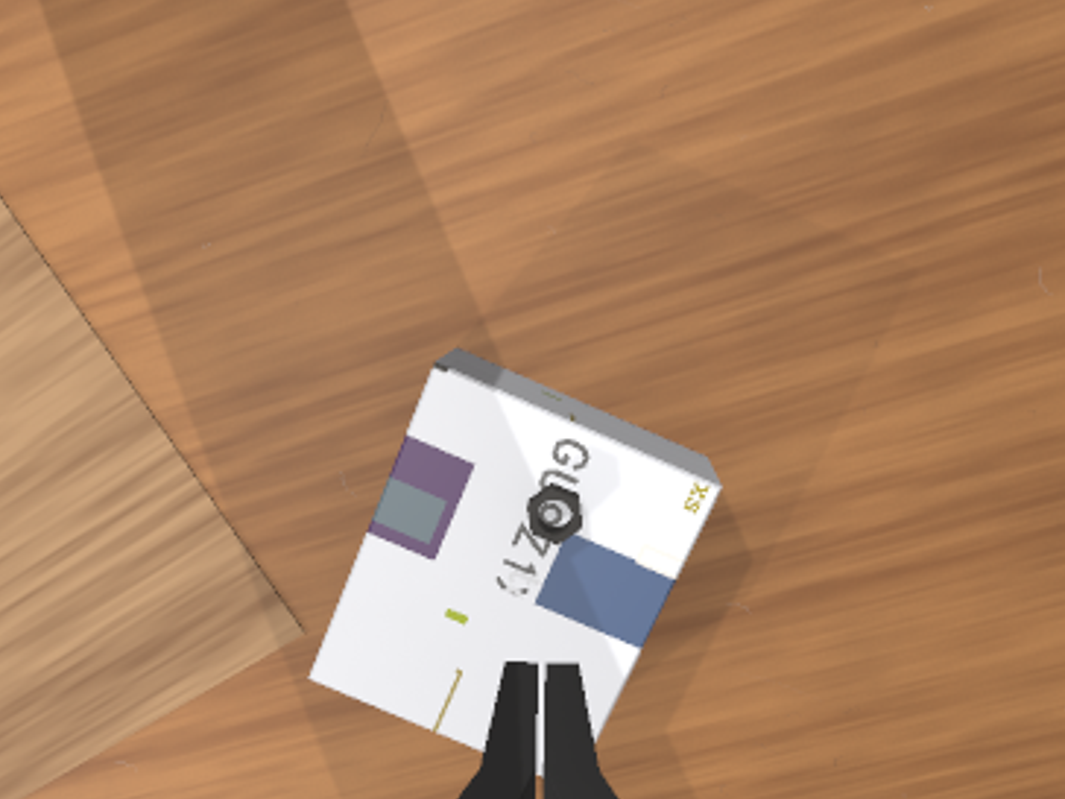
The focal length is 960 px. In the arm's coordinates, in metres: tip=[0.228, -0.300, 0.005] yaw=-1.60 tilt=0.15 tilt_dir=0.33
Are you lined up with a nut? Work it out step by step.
Nut: at (545, 528)
Where the gripper would land: (566, 509)
Gap right in the image ≈ -0.005 m
Gap up in the image ≈ -0.004 m
Image right, in the arm's axes = (cos(yaw), sin(yaw)) = (cos(-1.60), sin(-1.60)) = (-0.029, -1.000)
Image up, in the arm's axes = (-sin(yaw), cos(yaw)) = (1.000, -0.029)
Move = gap right · image right + gap up · image up = -0.005 · (-0.029, -1.000) + (-0.004) · (1.000, -0.029) = (-0.004, 0.005) m
Target = tip + move = (0.228, -0.300) + (-0.004, 0.005) = (0.224, -0.295) m
Distance to move = √((-0.004)² + 0.005²) = 0.006 m
Lined up (within 0.02 m)? 0.006 < 0.02, so yes
